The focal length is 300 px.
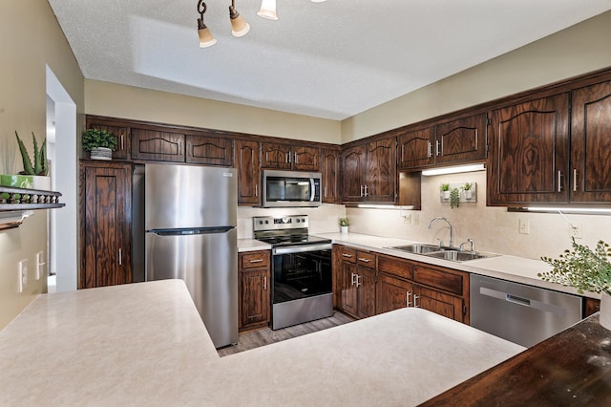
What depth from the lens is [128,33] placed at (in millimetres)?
2037

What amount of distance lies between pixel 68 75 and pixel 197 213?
1.36 metres

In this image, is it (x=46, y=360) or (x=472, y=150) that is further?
(x=472, y=150)

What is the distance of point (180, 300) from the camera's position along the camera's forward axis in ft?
4.79

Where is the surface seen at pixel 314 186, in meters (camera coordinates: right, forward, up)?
(0.11, 3.79, 0.21)

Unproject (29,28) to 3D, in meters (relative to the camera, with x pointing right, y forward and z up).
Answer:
(-1.24, 1.36, 0.79)

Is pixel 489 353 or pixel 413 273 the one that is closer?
pixel 489 353

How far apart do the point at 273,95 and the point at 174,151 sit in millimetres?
1195

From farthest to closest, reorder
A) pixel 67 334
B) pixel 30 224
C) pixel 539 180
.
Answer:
pixel 539 180
pixel 30 224
pixel 67 334

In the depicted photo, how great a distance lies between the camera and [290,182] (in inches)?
143

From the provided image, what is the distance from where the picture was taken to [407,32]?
79.5 inches

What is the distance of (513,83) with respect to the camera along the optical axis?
7.45 feet

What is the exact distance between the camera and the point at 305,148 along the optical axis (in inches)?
152

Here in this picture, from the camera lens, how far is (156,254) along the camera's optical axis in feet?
8.46

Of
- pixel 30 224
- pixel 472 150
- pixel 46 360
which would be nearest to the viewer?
pixel 46 360

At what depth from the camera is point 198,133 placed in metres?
3.24

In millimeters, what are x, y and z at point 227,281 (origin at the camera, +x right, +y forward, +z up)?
(-742, 2877, -742)

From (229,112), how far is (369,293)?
8.32 feet

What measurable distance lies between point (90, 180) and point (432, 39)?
2.82 m

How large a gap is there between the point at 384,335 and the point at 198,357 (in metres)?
0.60

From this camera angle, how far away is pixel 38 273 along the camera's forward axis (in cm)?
147

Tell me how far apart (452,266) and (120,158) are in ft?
10.2

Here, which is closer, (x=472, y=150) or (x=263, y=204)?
(x=472, y=150)
